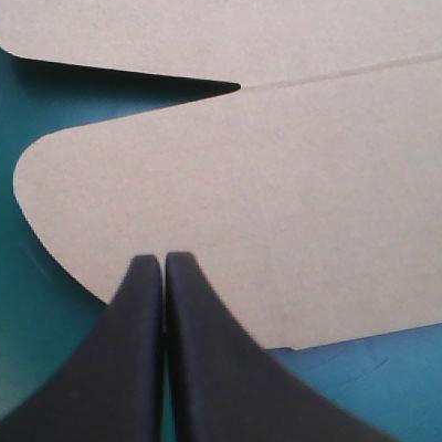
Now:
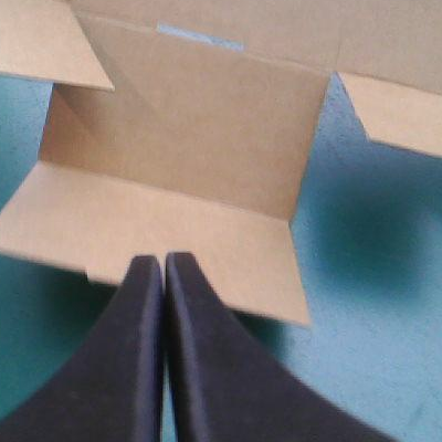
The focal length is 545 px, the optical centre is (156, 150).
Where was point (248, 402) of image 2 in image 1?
on the gripper
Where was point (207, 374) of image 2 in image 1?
on the gripper
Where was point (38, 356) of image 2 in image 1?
out of view
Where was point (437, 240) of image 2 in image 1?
out of view
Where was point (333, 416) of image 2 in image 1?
on the gripper
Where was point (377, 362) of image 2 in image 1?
out of view
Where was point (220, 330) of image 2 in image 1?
on the gripper
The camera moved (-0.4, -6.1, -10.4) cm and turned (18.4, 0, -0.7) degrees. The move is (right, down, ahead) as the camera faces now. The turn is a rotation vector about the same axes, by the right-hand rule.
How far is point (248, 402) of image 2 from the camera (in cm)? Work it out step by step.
Same point in image 1: it moves with the camera, so can't triangulate
Estimated depth ≈ 6.5 cm
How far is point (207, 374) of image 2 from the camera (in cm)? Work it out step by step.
Same point in image 1: it moves with the camera, so can't triangulate
Estimated depth ≈ 7.3 cm
